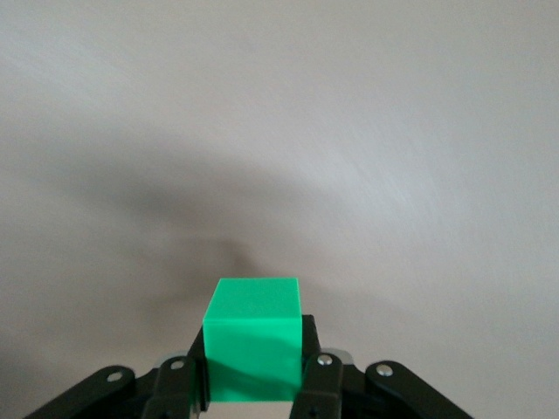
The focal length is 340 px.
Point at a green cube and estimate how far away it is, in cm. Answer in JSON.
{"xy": [253, 320], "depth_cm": 11.9}
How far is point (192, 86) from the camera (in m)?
0.212
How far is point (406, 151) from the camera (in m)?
0.213
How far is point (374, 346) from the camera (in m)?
0.227
